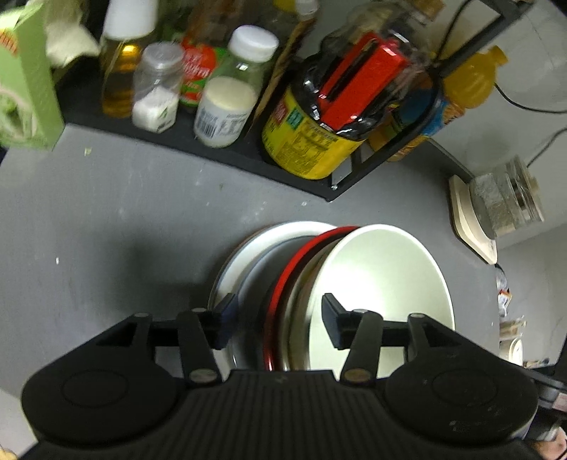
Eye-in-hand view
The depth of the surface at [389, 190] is 15.6 inches.
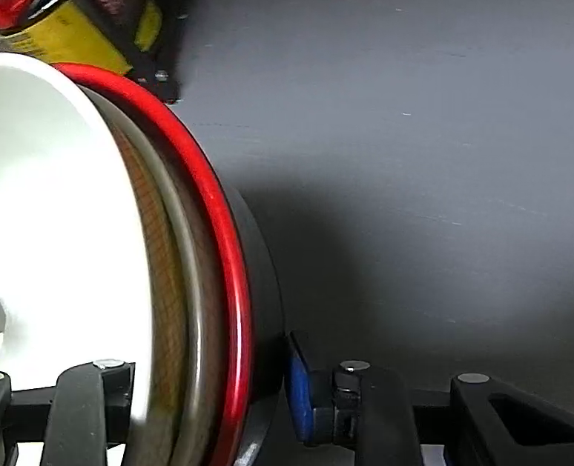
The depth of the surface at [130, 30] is 12.3 inches.
